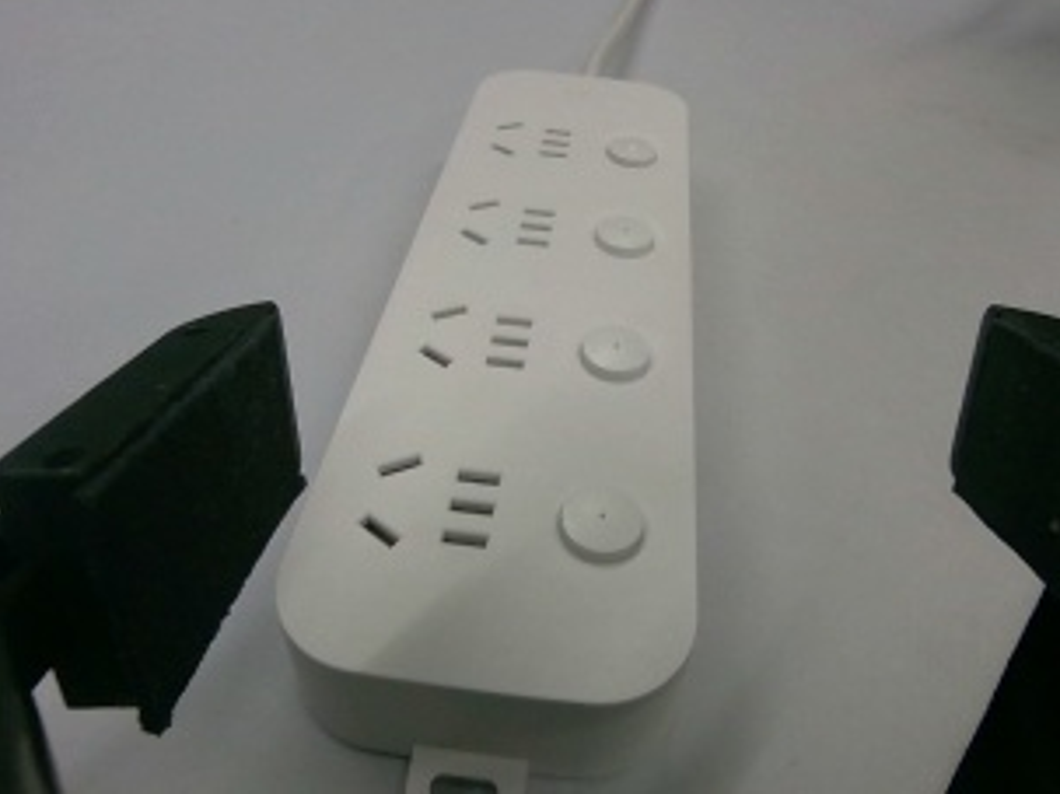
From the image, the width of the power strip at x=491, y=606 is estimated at 3 inches.
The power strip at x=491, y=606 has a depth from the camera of 5 inches.
